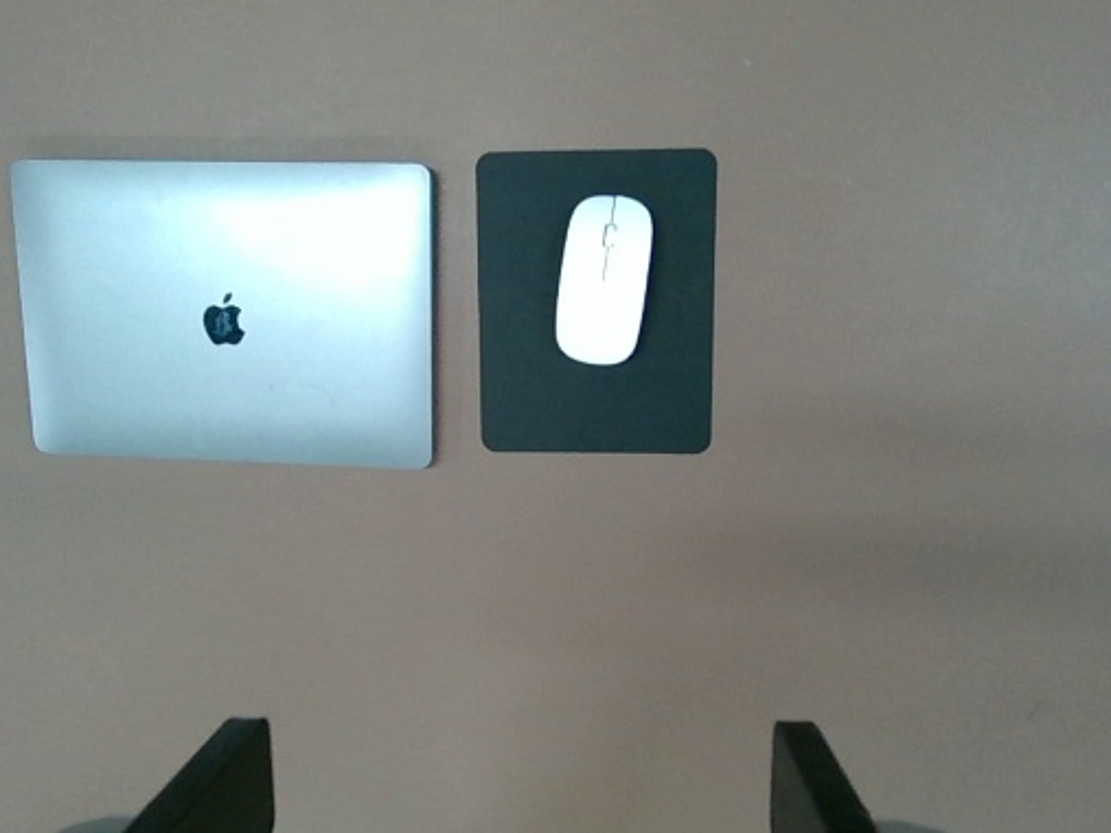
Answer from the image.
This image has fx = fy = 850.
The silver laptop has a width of 0.21 m.
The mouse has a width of 0.06 m.
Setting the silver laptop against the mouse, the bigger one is the silver laptop.
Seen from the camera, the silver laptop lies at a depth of 0.61 m.
